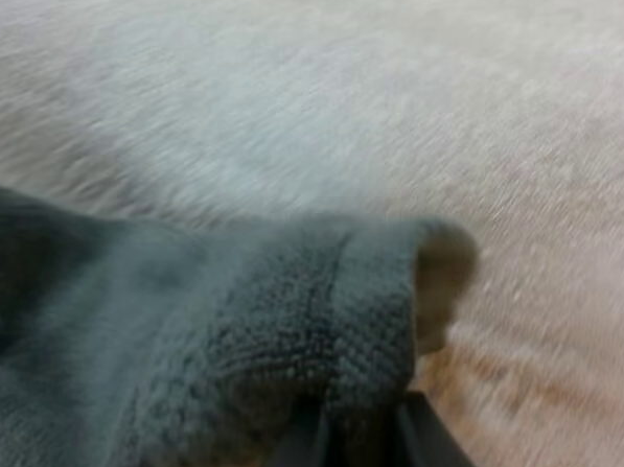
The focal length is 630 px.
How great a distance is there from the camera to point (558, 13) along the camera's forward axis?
1.183 ft

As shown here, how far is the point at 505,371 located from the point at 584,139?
0.14 m

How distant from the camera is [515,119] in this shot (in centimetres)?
35.5

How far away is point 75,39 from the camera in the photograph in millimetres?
381

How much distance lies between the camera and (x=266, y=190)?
361 mm

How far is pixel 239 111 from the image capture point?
1.207 feet

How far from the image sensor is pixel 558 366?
0.34 m

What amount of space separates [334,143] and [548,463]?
0.678 ft

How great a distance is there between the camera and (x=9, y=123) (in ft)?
1.24

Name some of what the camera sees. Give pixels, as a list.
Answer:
- towel (225, 356)

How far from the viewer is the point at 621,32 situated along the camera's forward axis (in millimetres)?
357

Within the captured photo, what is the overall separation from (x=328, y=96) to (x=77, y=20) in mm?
156

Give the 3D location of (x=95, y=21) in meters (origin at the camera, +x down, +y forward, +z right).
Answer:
(-0.125, 0.381, -0.127)

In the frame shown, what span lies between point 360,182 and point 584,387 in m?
0.16

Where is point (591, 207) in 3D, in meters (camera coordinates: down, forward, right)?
(-0.014, 0.347, 0.152)
